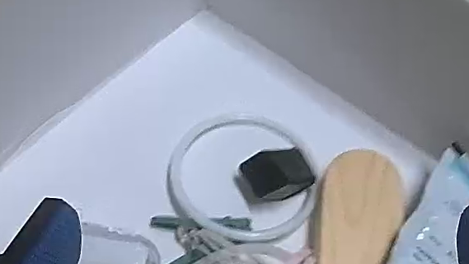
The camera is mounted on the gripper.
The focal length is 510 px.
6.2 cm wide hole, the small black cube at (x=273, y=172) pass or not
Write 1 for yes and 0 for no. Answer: 1
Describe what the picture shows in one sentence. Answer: Several items, including a white ring, a black block, a rounded wooden piece and a light blue and white packet, lie on a white surface in a corner between grey walls.
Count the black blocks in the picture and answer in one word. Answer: One
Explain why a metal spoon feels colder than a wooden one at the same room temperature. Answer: Metal conducts heat away from your hand faster than wood does.
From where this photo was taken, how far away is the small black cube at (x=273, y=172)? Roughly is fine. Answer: Around 26 cm
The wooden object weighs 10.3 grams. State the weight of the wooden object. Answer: 10.3 grams
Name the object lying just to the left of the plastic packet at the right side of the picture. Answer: A rounded wooden paddle
